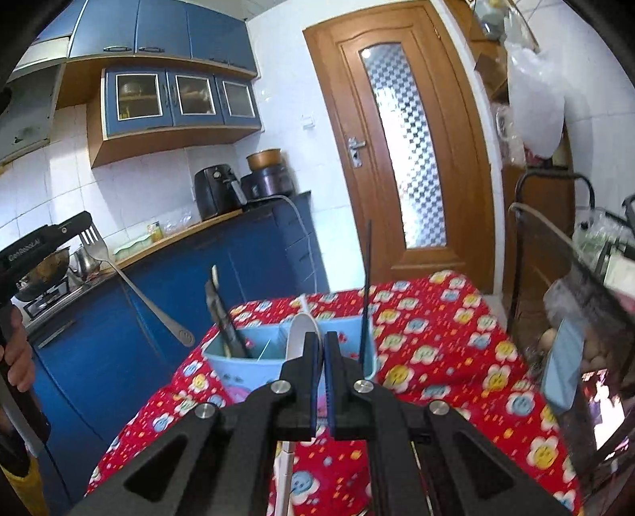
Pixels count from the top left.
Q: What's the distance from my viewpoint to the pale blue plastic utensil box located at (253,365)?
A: That's 22.0 centimeters.
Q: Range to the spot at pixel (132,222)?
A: Roughly 101.1 centimeters.
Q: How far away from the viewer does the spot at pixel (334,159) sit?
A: Somewhere near 144.3 centimeters.
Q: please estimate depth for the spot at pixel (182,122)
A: The camera is 96.6 centimeters from the spot at pixel (182,122).
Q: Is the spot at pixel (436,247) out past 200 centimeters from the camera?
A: no
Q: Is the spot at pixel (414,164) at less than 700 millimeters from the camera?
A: no
